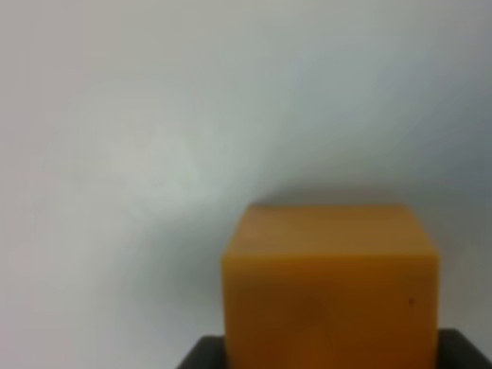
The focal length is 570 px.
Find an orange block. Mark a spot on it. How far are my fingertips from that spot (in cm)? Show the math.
Where the fingertips would meet: at (316, 361), depth ≈ 12.0 cm
Orange block: at (331, 286), depth ≈ 11.4 cm
Ahead = object depth − fingertip depth = 11.4 − 12.0 = -0.6 cm
Right of the fingertips ≈ 0.3 cm
Down from the fingertips ≈ -1.6 cm
Total distance = √(ahead² + right² + down²) = √((-0.6)² + 0.3² + (-1.6)²) = 1.7 cm
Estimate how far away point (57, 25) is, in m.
0.125
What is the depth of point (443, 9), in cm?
12.6
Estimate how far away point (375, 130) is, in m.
0.133
